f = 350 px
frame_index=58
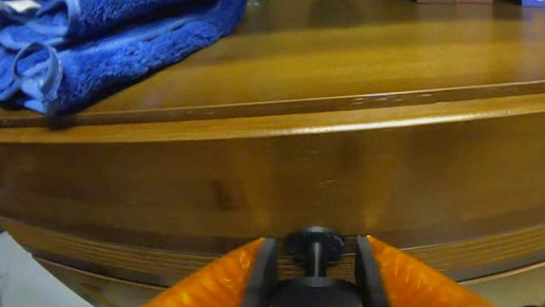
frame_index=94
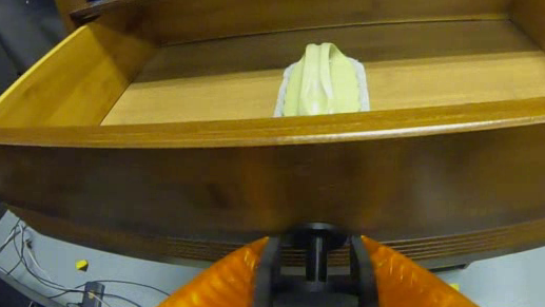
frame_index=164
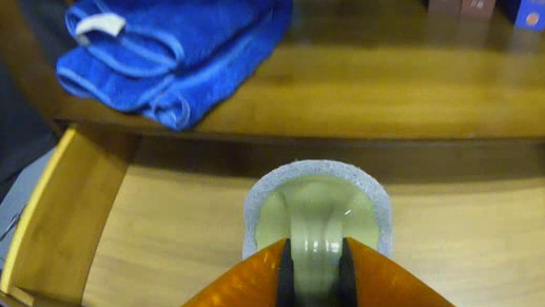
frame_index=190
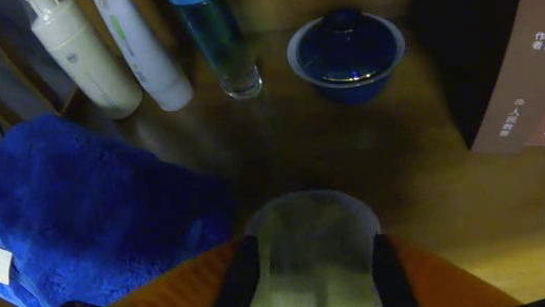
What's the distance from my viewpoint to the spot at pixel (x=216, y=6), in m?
0.199 m
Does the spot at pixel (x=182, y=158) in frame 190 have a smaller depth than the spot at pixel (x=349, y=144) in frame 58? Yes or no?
no
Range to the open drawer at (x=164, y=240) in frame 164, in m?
0.330 m
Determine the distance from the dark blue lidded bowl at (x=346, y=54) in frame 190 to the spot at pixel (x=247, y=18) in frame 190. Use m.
0.150 m
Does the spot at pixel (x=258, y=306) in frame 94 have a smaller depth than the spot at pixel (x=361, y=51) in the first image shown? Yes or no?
yes
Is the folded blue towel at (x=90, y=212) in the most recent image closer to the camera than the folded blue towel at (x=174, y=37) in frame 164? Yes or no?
yes
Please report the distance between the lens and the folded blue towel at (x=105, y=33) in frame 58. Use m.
0.161 m
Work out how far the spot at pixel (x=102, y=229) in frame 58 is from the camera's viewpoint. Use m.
0.152 m
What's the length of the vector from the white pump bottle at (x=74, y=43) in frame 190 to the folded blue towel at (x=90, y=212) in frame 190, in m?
0.152 m
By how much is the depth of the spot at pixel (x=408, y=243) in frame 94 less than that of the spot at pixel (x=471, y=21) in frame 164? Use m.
0.142 m
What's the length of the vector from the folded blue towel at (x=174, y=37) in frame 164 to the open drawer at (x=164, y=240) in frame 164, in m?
0.222 m
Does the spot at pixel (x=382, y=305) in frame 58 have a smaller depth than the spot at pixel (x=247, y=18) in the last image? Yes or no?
yes
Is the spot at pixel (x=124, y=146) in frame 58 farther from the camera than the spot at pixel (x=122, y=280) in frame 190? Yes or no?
no
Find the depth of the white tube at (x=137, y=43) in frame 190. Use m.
0.227 m
